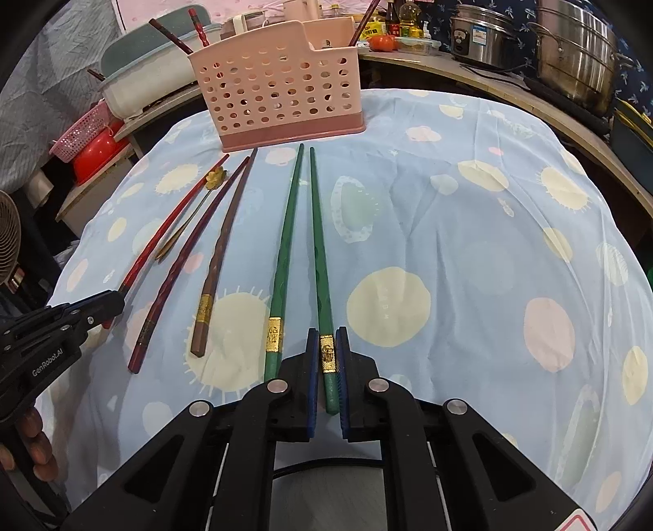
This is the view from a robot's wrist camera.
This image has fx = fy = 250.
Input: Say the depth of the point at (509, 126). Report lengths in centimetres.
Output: It's about 22.9 cm away.
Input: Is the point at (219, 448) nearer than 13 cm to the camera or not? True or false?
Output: true
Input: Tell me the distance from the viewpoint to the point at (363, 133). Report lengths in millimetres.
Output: Maybe 253 mm.
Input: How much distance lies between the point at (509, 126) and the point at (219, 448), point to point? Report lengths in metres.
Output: roughly 0.409 m
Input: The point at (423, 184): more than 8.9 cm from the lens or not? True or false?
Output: true
